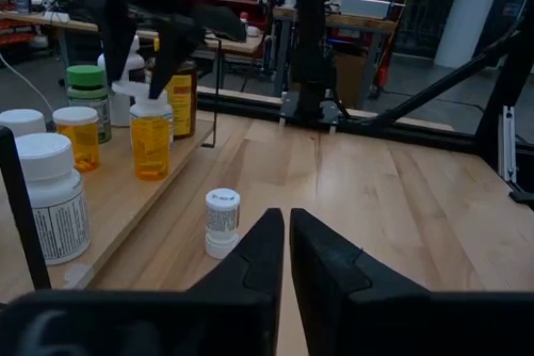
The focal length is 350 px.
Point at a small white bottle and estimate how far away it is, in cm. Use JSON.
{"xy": [45, 148], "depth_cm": 24.3}
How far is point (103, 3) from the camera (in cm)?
32.3
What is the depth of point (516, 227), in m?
0.48
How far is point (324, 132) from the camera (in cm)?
73.2
